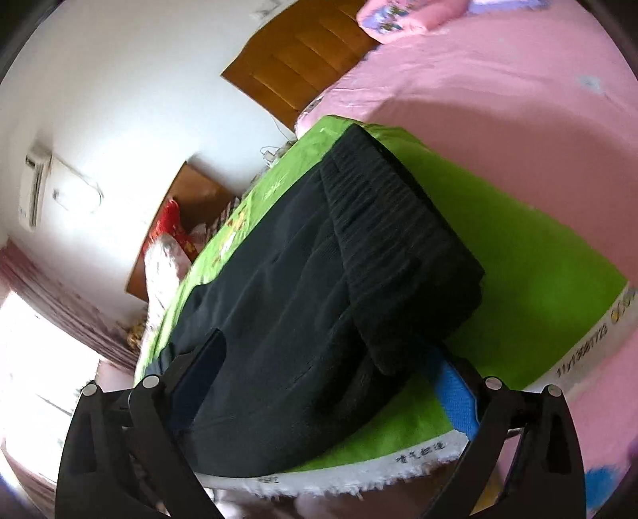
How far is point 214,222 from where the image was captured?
5.343 feet

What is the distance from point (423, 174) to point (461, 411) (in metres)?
0.154

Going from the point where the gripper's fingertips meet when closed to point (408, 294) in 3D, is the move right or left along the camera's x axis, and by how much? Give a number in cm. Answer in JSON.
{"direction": "right", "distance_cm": 2.8}

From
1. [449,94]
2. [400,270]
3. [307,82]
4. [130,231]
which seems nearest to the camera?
[400,270]

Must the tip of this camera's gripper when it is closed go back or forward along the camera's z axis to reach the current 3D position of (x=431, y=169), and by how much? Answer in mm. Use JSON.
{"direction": "forward", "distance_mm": 28}

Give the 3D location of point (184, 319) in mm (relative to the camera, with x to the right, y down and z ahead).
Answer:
(-234, 93, 369)

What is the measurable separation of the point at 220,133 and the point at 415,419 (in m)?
1.725

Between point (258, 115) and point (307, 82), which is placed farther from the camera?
point (258, 115)

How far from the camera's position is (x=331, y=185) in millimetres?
149

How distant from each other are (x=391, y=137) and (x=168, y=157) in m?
1.708

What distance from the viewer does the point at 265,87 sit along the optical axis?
1146mm

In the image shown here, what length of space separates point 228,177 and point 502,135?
1.660 meters

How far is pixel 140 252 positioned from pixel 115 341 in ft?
3.300

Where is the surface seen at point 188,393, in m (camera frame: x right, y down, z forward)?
(-0.047, 0.046, 0.070)

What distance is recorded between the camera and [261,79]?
3.620 feet

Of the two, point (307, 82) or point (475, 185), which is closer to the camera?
point (475, 185)

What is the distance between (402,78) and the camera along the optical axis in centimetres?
52.7

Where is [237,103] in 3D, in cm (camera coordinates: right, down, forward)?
(-53.2, -102.4, 126.6)

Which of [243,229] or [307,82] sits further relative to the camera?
[307,82]

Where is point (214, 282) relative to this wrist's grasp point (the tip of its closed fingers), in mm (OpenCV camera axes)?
(-153, -11, 200)

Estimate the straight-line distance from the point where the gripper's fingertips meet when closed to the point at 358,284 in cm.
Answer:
4.8

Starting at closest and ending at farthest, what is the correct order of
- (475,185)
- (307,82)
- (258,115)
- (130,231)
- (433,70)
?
(475,185) → (433,70) → (307,82) → (258,115) → (130,231)

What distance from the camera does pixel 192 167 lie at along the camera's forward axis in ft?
4.724

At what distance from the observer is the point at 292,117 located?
1.279 metres

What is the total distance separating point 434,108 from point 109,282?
2706mm

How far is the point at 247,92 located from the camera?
45.50 inches

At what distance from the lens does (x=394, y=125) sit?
1.385 feet
